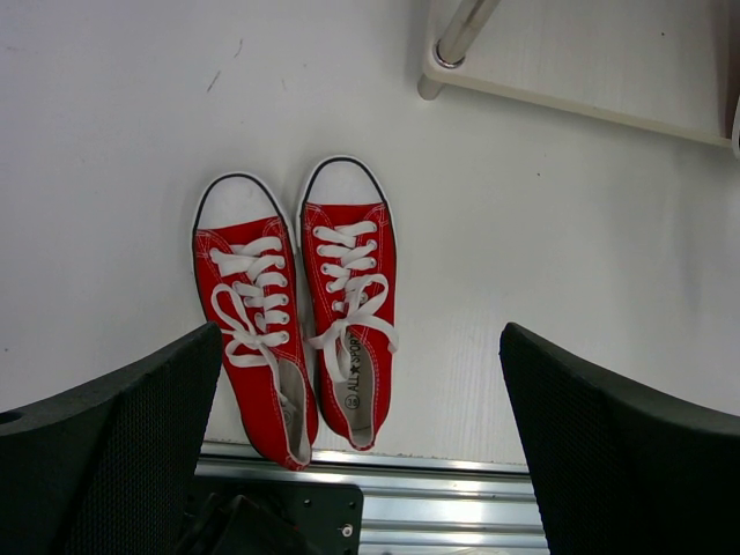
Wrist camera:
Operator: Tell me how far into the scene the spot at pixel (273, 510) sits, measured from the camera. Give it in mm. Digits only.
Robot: 370
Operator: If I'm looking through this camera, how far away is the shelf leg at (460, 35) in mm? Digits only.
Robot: 356
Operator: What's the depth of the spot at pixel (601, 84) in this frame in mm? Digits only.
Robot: 419
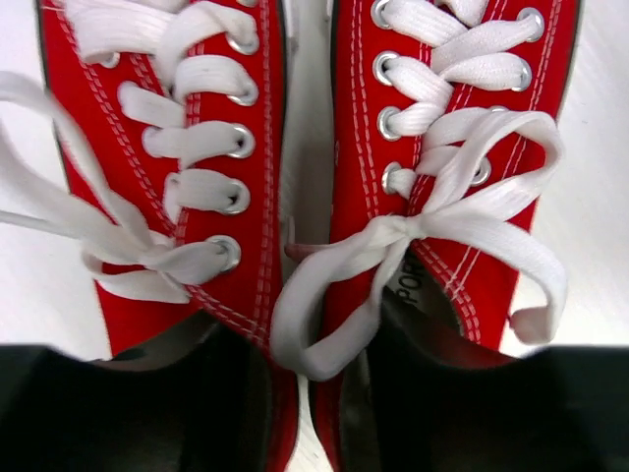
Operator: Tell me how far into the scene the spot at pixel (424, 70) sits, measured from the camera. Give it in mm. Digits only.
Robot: 107
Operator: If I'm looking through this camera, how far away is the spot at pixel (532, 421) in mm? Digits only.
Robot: 43
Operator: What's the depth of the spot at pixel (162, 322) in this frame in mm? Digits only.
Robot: 118
